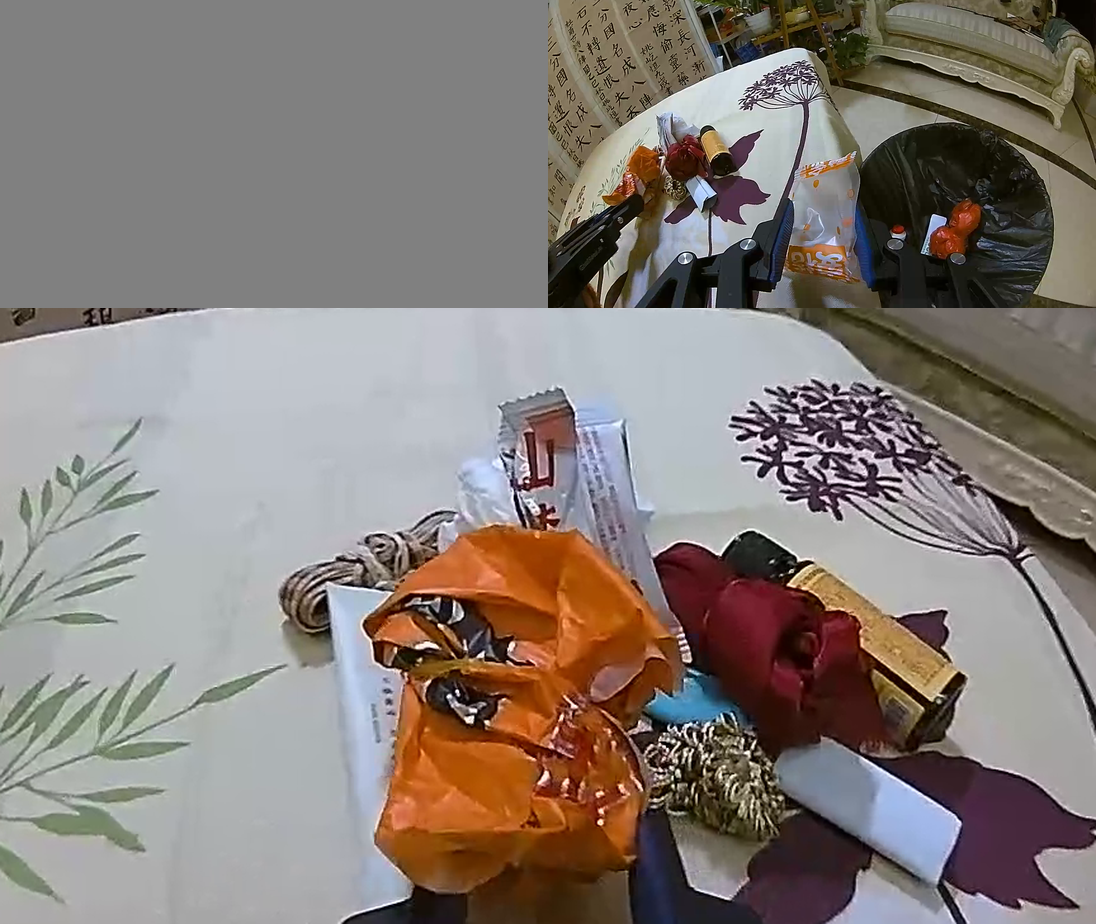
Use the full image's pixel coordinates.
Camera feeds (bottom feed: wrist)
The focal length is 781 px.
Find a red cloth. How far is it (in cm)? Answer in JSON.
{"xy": [773, 645], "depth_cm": 14.9}
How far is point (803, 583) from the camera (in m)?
0.186
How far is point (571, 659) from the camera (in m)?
0.117
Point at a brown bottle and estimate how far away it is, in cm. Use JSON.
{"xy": [879, 637], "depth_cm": 17.5}
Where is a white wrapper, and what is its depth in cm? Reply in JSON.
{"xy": [581, 479], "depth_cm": 17.8}
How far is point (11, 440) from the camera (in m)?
0.247
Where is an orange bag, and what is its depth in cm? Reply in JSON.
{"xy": [519, 710], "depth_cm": 11.2}
